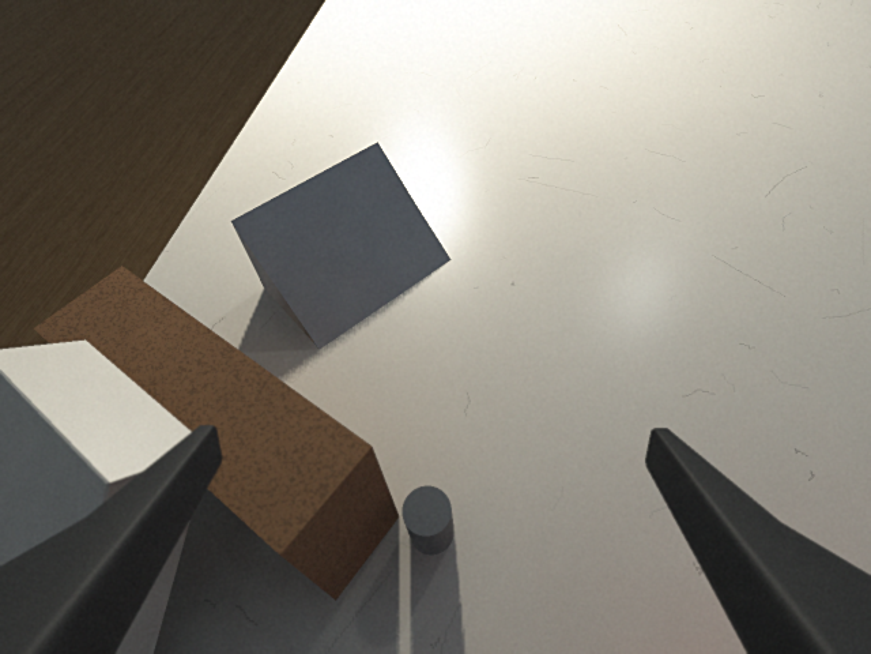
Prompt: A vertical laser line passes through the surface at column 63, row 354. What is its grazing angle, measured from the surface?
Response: 48 degrees

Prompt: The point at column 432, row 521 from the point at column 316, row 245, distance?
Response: 150 millimetres

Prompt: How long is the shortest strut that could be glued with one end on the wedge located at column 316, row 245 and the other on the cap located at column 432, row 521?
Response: 97 millimetres

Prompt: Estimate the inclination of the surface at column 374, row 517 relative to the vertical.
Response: 0 degrees

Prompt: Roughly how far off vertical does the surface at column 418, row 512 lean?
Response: 90 degrees

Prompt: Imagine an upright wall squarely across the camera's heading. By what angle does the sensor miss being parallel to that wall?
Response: 53 degrees

